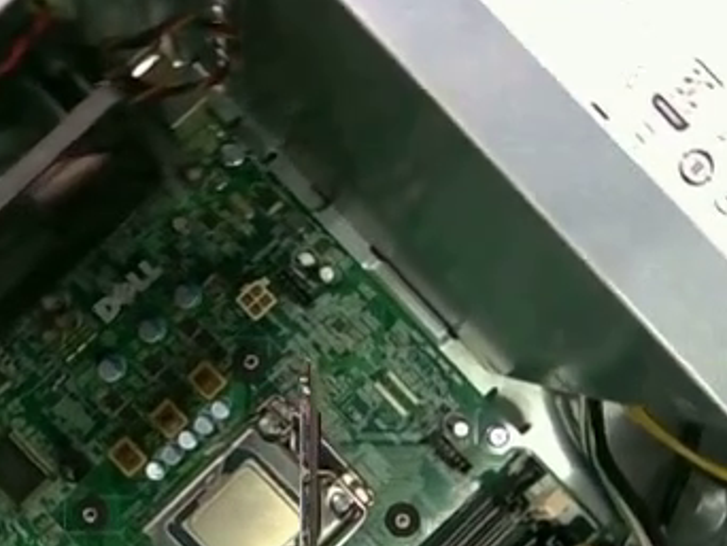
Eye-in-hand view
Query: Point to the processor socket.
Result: x=245, y=527
